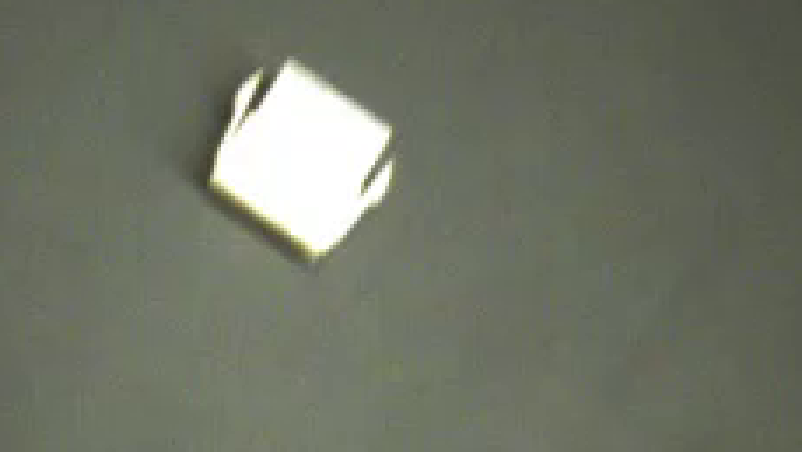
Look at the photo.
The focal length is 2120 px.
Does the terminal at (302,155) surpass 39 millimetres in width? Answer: No
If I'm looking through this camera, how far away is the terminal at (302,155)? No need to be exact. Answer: Its depth is about 30 centimetres.
